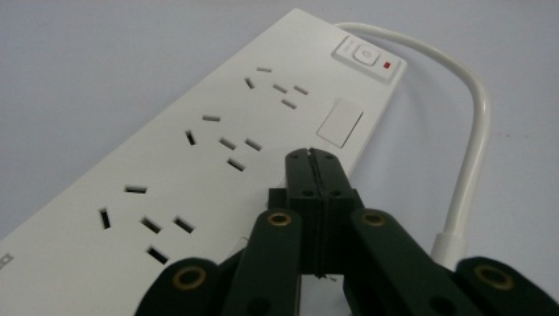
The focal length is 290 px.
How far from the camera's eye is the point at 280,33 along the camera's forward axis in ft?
0.572

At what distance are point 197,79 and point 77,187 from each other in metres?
0.096

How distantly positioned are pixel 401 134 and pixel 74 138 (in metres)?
0.181

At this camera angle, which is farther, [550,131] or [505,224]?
[550,131]

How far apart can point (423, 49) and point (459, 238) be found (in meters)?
0.147

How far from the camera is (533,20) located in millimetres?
302

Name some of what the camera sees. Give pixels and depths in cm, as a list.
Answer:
- switch (364, 54): 17.2 cm

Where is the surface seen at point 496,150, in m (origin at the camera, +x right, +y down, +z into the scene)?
(0.141, -0.004, 0.182)

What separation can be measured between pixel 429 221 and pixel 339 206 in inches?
3.67

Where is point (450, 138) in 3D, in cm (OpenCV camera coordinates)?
(11.0, -1.2, 18.2)

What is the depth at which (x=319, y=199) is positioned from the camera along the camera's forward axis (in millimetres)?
78

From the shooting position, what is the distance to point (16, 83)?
0.499 ft

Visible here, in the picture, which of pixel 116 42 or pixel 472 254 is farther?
pixel 116 42

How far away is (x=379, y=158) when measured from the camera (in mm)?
163

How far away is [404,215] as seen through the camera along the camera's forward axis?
0.477ft

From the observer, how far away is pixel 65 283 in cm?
8.6

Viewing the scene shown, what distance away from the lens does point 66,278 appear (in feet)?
0.285

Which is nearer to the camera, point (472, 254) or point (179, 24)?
point (472, 254)
